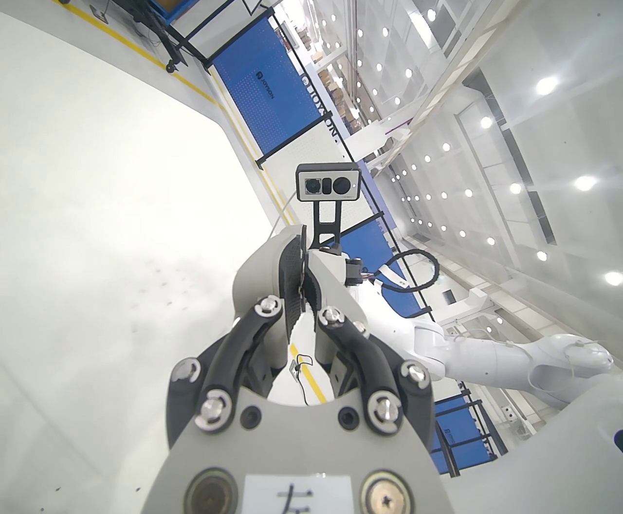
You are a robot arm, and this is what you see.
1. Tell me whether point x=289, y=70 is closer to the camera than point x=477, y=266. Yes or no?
Yes.
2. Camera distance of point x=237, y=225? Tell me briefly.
The camera is separated from point x=237, y=225 by 0.51 m.
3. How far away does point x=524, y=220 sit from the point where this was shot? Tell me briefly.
Relative to the camera, point x=524, y=220 sits at a depth of 4.08 m.
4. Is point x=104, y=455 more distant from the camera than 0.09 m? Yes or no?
Yes.
